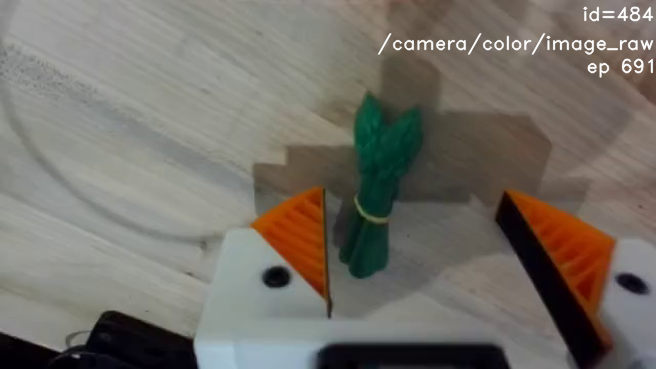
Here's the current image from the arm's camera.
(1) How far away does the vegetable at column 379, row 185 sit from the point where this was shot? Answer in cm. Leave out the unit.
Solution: 17.7
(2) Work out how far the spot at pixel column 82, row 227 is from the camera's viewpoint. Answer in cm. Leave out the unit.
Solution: 22.5
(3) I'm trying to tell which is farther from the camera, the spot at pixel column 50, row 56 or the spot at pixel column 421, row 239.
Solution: spot at pixel column 421, row 239
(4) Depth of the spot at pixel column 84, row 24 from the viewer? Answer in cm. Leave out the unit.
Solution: 16.6
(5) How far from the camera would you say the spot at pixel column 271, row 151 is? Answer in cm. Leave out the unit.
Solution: 19.5
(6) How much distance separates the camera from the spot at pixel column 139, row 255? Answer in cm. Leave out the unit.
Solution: 23.6
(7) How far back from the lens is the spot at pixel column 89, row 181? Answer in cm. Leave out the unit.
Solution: 20.8
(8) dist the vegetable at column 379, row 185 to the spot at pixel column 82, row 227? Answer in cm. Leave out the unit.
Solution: 18.0
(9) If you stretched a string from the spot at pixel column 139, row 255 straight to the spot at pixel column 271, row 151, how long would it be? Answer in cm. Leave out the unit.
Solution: 11.6
